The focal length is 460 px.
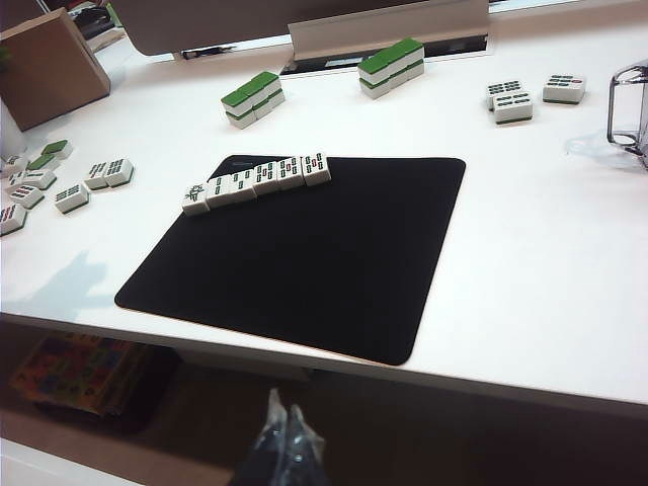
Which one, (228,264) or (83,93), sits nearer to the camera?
(228,264)

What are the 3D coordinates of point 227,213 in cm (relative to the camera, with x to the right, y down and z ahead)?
(-13.7, -3.8, 61.5)

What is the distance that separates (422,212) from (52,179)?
0.672m

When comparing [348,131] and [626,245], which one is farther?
[348,131]

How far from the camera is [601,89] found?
0.589 m

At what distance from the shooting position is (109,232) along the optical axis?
0.659 meters

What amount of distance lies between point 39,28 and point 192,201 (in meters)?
0.630

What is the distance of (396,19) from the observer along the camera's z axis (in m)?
0.832

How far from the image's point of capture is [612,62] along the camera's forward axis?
24.54 inches

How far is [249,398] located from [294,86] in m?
0.858

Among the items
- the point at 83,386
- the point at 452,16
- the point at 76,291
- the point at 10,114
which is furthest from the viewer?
the point at 83,386

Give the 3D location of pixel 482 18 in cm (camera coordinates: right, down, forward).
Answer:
(25.9, -37.9, 78.7)

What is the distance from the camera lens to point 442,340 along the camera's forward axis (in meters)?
0.404

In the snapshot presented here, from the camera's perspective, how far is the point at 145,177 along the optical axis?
2.441 feet

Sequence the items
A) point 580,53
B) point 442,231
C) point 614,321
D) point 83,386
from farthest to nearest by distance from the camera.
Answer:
1. point 83,386
2. point 580,53
3. point 442,231
4. point 614,321

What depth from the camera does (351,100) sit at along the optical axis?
0.741 metres

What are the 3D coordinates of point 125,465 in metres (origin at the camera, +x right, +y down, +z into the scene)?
(-0.549, 0.600, 1.240)

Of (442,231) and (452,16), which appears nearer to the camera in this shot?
(442,231)

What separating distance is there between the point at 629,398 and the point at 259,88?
0.653m

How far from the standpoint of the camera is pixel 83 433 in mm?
1341

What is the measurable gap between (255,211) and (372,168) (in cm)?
16.2

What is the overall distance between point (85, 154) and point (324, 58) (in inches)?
19.05

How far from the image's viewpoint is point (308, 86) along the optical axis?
0.817 metres
